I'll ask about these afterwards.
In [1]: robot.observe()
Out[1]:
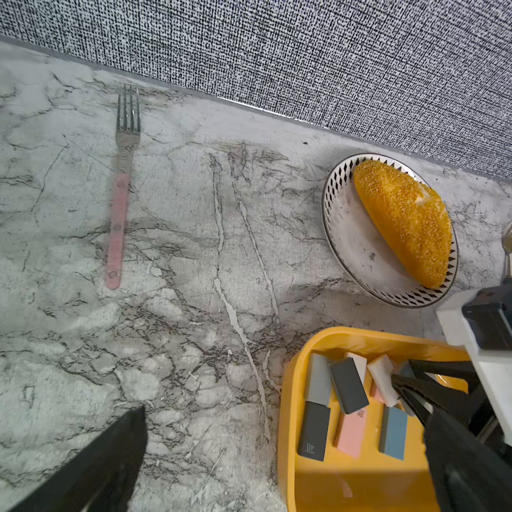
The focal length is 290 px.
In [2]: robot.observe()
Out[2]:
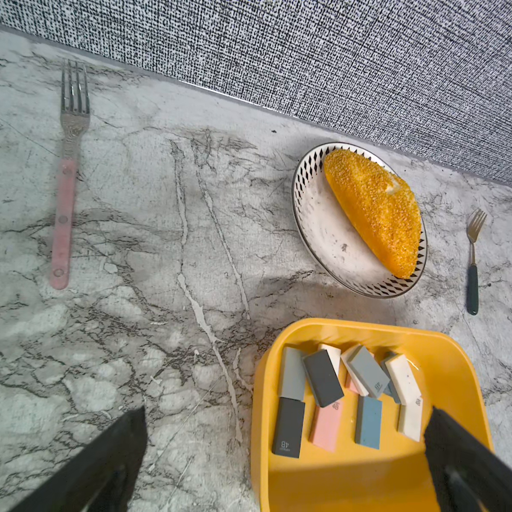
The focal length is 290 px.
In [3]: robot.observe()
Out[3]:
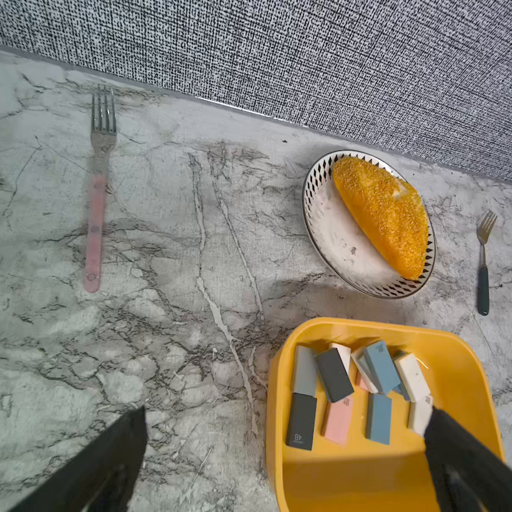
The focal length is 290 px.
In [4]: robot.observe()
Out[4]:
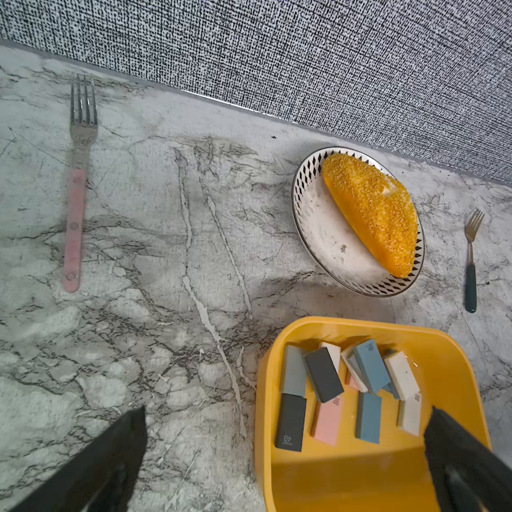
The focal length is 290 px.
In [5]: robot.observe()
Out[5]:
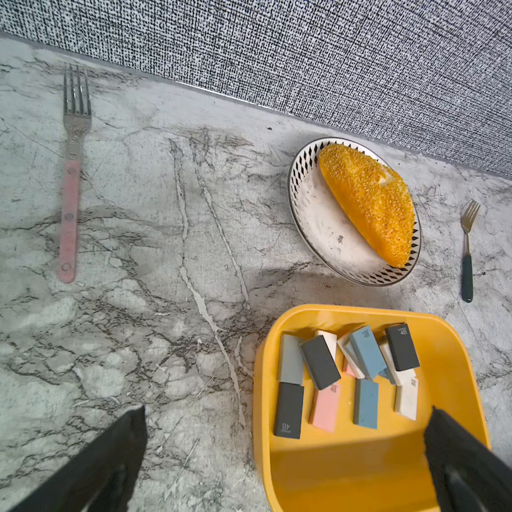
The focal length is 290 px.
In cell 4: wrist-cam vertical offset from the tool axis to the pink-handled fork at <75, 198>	0.015 m up.
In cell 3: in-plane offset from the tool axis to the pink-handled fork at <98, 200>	0.181 m left / 0.010 m up.
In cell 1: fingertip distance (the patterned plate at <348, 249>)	0.281 m.
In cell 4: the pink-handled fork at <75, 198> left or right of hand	Left.
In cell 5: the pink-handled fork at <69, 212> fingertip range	0.270 m.
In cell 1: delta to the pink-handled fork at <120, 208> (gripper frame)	0.160 m left / 0.002 m up / 0.215 m forward.
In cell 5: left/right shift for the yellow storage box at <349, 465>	0.069 m right.
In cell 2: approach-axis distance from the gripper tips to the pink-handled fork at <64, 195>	0.188 m.
